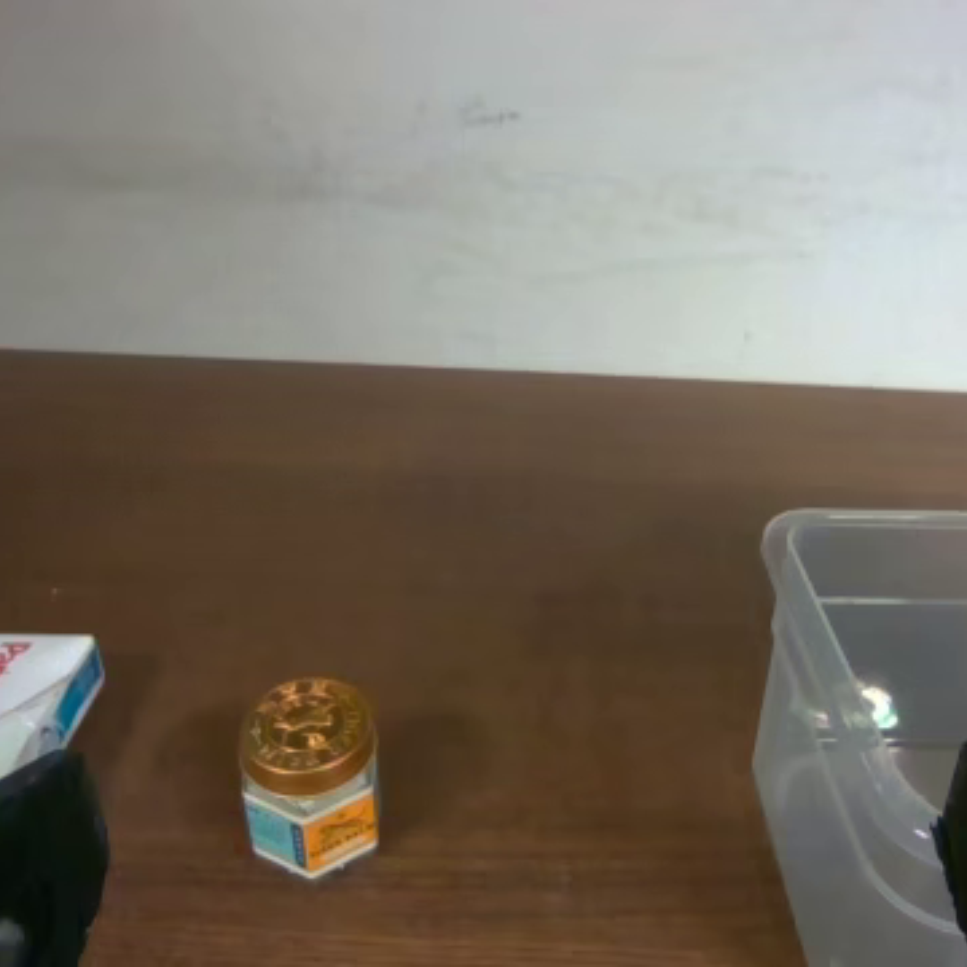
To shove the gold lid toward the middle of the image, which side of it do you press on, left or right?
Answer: Left.
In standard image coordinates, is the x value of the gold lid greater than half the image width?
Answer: No.
